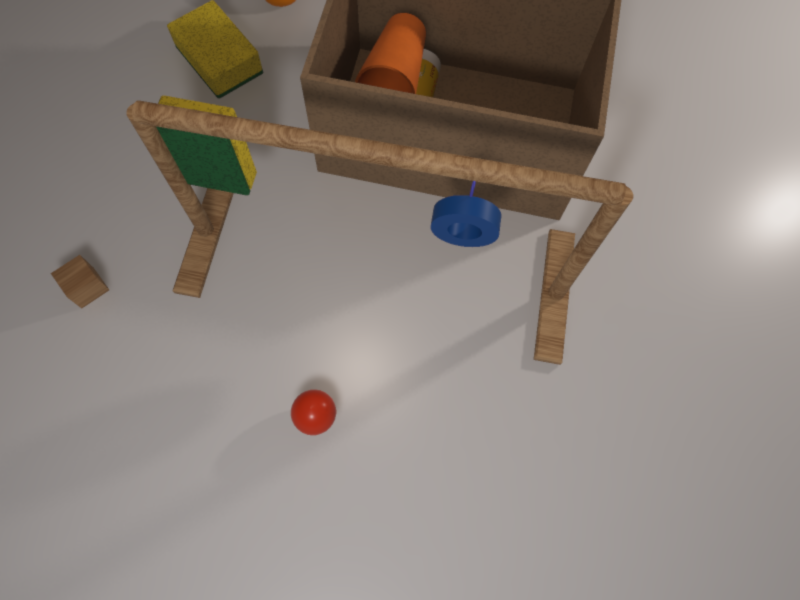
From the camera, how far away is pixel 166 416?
681mm

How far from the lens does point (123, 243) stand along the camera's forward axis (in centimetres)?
75.1

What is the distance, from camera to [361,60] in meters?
0.848

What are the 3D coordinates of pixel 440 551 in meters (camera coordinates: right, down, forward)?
(0.040, 0.249, 0.638)

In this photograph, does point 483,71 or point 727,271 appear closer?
point 727,271

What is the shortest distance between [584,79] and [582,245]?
0.900 ft

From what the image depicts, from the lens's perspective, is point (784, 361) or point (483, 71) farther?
point (483, 71)

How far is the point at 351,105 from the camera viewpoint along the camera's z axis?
0.655 meters

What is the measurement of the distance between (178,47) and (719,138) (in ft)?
2.317

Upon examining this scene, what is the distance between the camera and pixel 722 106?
836 millimetres

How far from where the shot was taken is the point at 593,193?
1.694ft

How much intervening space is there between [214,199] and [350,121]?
198mm

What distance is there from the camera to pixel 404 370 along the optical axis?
0.703 meters

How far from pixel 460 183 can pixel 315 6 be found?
0.355m

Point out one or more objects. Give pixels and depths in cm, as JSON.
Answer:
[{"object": "sponge", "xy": [209, 153], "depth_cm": 58.4}, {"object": "block", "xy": [80, 281], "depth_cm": 69.5}]

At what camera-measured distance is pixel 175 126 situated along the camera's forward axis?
0.537 m

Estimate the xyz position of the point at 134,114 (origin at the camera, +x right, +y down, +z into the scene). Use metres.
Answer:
(-0.221, -0.154, 0.535)

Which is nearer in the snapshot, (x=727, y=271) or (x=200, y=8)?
(x=727, y=271)
